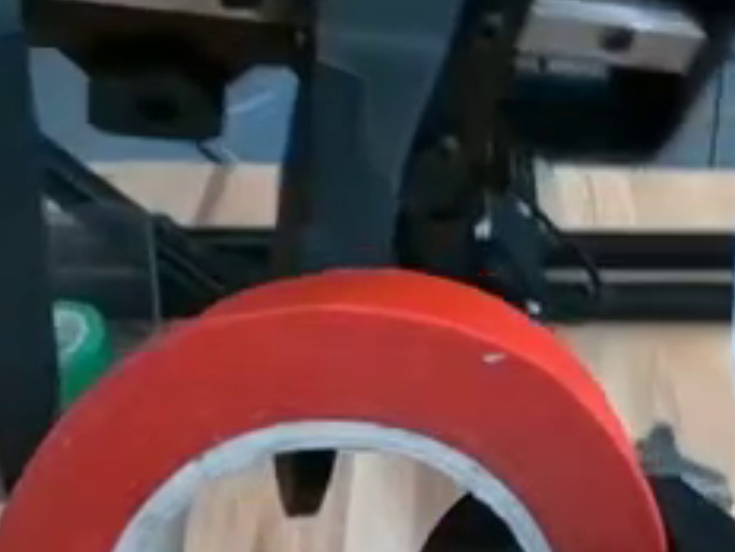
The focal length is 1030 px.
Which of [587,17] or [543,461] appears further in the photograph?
[587,17]

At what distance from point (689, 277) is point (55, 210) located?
386 mm

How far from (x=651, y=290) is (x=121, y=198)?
0.322 m

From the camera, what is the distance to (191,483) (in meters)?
0.089

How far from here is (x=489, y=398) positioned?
0.277ft

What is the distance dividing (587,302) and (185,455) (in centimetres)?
55.1

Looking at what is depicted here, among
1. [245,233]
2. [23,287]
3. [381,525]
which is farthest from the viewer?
[245,233]

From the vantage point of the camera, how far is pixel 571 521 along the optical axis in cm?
8.4

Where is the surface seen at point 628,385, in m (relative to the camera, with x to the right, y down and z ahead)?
(0.151, 0.063, 0.573)

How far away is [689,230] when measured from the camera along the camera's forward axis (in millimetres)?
668

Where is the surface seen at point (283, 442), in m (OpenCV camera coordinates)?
(-0.007, 0.014, 0.087)

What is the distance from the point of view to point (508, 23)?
14.6 cm

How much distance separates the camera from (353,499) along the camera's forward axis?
51.4 centimetres

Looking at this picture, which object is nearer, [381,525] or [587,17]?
[587,17]

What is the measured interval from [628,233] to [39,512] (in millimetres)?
615

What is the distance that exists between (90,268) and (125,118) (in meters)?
0.442

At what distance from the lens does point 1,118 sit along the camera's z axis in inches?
4.81

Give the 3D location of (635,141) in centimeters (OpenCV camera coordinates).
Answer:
(5.2, -2.6, 19.6)

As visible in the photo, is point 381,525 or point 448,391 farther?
point 381,525

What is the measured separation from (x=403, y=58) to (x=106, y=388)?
0.065m

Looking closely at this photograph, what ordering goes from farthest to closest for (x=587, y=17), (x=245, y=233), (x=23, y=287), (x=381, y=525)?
(x=245, y=233)
(x=381, y=525)
(x=587, y=17)
(x=23, y=287)

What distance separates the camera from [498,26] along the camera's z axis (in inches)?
5.76

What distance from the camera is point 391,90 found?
13.4 cm
